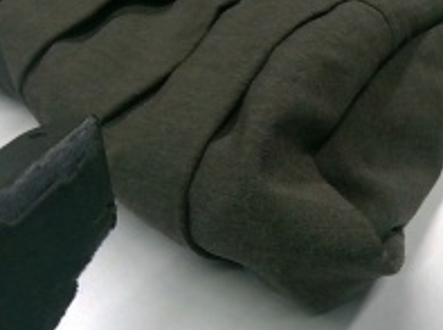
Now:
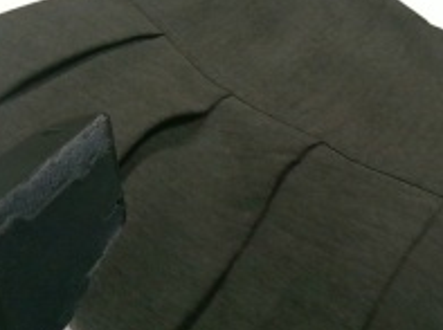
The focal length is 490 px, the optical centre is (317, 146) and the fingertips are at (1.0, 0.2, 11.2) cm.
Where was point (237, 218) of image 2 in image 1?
[184, 45]
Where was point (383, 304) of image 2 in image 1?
[280, 46]
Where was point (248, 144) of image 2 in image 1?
[201, 6]
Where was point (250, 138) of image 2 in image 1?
[204, 3]
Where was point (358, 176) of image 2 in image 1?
out of view
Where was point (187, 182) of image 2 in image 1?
[151, 34]
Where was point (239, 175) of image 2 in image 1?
[190, 23]
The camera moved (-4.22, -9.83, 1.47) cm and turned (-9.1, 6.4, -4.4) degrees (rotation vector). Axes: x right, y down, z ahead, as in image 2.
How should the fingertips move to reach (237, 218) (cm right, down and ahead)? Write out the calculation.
Same point in image 1: (184, 45)
Lens distortion: small
Without the rotation = (184, 45) rotated by (9.1, -6.4, 4.4) degrees = (127, -59)
Shift in y = -59 − 218 = -277 px
Pixels from centre = -59 − 146 = -205 px
Depth = (focal length × move down − pixels from centre × move ahead) / shift = (490 × (-9.83) − (-205) × 1.47) / (-277) = (-4816.7 − (-301.35)) / (-277) = -4515.35 / (-277) = 16.3 cm
Right of the camera = (x − centre x) × depth / focal length = (237 − 317) × 16.3 / 490 = -2.7 cm
Down from the camera = (y − centre y) × depth / focal length = (218 − 146) × 16.3 / 490 = 2.4 cm
From the fingertips = (right, down, depth) − fingertips = (-2.7, 2.4, 16.3) − (1.0, 0.2, 11.2) = (-3.7, 2.2, 5.1) cm
Is that point where the fingertips would close? no
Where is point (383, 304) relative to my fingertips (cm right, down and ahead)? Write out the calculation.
Same point in image 1: (280, 46)
Lens distortion: small
Without the rotation = (280, 46) rotated by (9.1, -6.4, 4.4) degrees = (233, -46)
Shift in y = -46 − 304 = -350 px
Pixels from centre = -46 − 146 = -192 px
Depth = (focal length × move down − pixels from centre × move ahead) / shift = (490 × (-9.83) − (-192) × 1.47) / (-350) = (-4816.7 − (-282.24)) / (-350) = -4534.46 / (-350) = 13.0 cm
Right of the camera = (x − centre x) × depth / focal length = (383 − 317) × 13.0 / 490 = 1.8 cm
Down from the camera = (y − centre y) × depth / focal length = (304 − 146) × 13.0 / 490 = 4.2 cm
From the fingertips = (right, down, depth) − fingertips = (1.8, 4.2, 13.0) − (1.0, 0.2, 11.2) = (0.8, 4.0, 1.8) cm
Is that point where the fingertips would close? no
